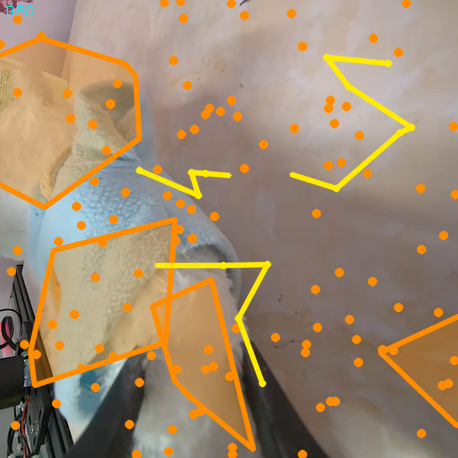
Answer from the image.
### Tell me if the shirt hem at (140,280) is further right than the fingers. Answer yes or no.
No

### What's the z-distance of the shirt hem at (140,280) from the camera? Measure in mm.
Around 92 mm

